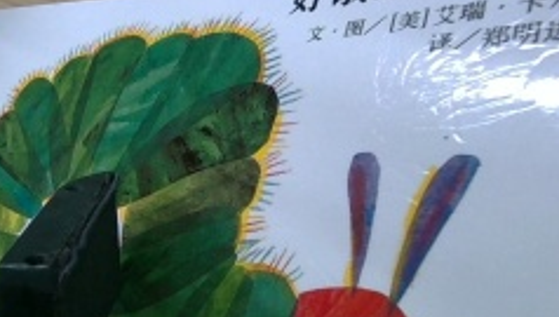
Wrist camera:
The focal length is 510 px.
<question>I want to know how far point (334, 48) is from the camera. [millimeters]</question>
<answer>about 96 millimetres</answer>
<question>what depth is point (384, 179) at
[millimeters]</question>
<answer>about 82 millimetres</answer>
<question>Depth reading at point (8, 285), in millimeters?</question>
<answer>about 62 millimetres</answer>
